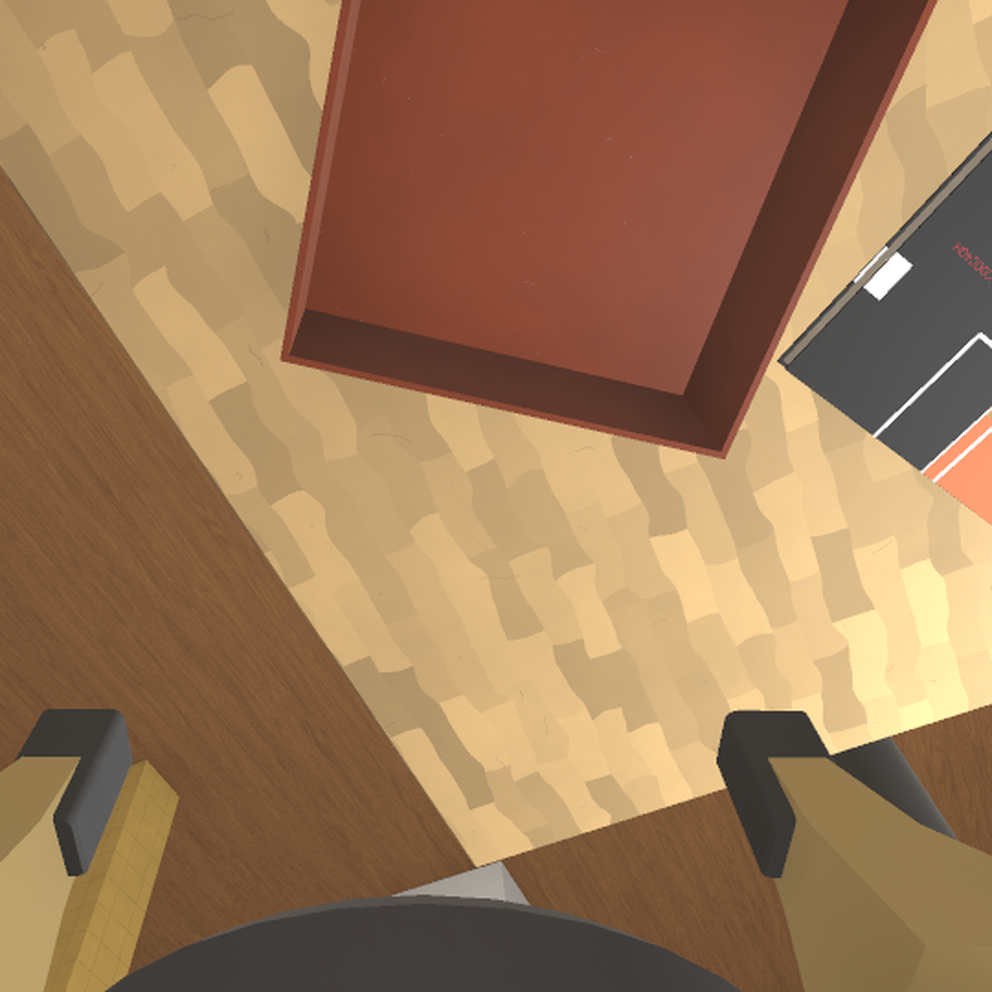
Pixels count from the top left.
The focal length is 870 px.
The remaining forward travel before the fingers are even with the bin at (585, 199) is 253 mm.
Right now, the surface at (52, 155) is 292 mm from the gripper tips.
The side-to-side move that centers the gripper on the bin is 60 mm right.
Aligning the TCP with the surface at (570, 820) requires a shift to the right.
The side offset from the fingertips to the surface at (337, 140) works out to 32 mm left.
